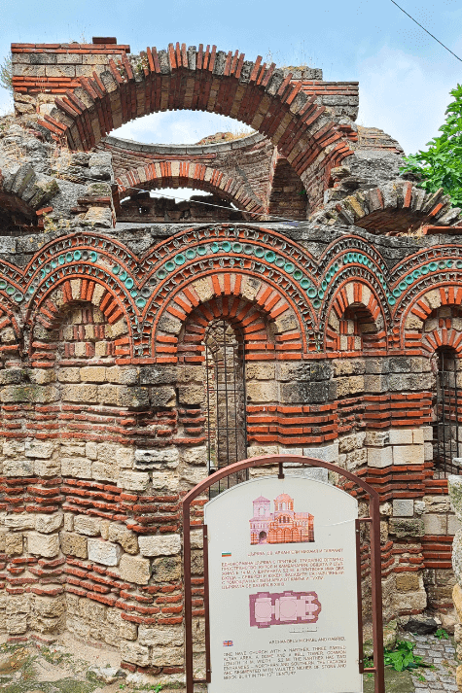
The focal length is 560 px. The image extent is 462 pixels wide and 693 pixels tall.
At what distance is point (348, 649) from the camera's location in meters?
3.48

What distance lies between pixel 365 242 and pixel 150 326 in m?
2.57

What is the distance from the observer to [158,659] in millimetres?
5256

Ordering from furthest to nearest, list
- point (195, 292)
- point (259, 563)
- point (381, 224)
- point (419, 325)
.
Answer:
1. point (381, 224)
2. point (419, 325)
3. point (195, 292)
4. point (259, 563)

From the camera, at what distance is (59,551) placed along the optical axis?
19.8 feet

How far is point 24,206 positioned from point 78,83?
2.57 metres

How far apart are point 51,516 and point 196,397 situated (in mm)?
2120

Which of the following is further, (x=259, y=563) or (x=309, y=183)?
(x=309, y=183)

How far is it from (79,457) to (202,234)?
2699 mm

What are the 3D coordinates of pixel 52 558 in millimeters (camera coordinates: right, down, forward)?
(-1920, 2275, 5974)

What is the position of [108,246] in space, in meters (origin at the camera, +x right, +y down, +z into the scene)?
(-1.20, -0.98, 5.45)

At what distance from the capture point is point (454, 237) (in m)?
6.67

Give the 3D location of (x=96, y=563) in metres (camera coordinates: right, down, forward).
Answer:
(-1.39, 2.24, 5.74)

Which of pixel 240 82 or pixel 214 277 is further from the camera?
pixel 240 82

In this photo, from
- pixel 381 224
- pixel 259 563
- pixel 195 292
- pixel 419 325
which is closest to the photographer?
pixel 259 563

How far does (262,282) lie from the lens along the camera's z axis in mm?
5472

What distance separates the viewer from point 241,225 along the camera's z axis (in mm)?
5417

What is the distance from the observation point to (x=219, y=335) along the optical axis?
9784mm

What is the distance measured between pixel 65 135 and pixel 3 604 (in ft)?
19.6

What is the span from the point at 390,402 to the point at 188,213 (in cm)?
844

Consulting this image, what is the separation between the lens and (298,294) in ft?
18.1

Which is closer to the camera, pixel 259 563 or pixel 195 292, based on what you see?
pixel 259 563

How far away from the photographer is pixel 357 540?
11.7 feet
